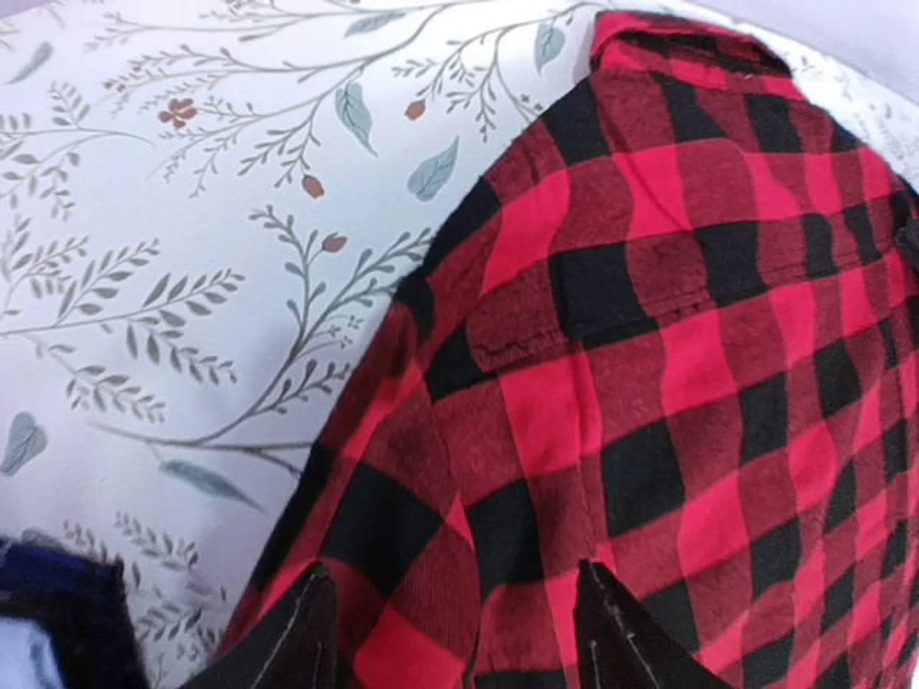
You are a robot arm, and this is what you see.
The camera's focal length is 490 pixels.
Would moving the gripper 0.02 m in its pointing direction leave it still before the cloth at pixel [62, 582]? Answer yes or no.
no
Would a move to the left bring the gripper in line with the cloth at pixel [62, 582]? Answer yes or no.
yes
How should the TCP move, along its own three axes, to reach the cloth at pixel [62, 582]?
left 0.139 m, down 0.042 m, forward 0.008 m
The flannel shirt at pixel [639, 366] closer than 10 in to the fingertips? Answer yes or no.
yes
